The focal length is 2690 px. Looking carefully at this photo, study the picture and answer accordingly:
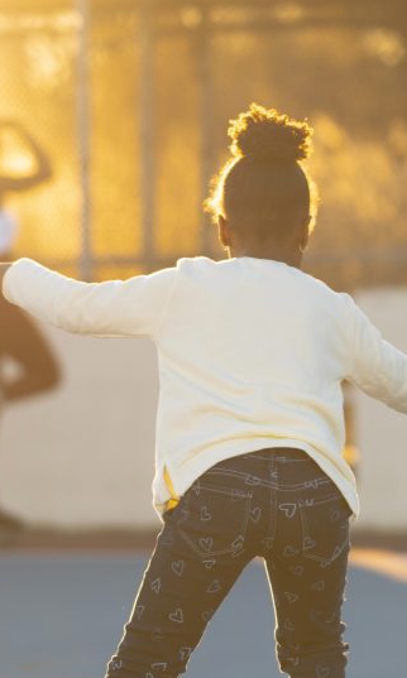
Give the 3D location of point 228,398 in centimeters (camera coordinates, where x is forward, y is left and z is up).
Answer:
(519, -5, -11)

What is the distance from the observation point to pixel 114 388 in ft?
49.0

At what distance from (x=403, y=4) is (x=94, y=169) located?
8.67 feet

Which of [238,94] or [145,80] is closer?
[145,80]

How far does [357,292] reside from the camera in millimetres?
14629

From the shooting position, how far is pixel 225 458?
5.16 m

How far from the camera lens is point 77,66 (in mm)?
15660

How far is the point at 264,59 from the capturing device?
77.6 feet

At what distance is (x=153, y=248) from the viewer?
15877 mm

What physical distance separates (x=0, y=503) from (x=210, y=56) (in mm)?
3531

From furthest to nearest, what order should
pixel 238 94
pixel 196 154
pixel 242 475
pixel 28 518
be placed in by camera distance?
1. pixel 238 94
2. pixel 196 154
3. pixel 28 518
4. pixel 242 475

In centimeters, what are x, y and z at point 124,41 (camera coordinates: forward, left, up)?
(1769, 52, 196)

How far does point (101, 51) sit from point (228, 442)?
43.2 feet

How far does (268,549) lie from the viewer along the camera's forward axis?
17.0 feet

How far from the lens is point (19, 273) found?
533 cm

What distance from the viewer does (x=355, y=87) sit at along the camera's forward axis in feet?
78.5

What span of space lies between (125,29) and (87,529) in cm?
412

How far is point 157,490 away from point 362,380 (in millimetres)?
506

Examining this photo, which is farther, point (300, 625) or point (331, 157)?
point (331, 157)

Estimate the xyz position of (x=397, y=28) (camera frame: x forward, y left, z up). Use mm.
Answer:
(17962, -1297, 2078)

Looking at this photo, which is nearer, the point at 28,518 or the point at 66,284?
the point at 66,284

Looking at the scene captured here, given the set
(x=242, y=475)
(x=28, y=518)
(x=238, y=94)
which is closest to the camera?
(x=242, y=475)

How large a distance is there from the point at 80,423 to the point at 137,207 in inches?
97.6
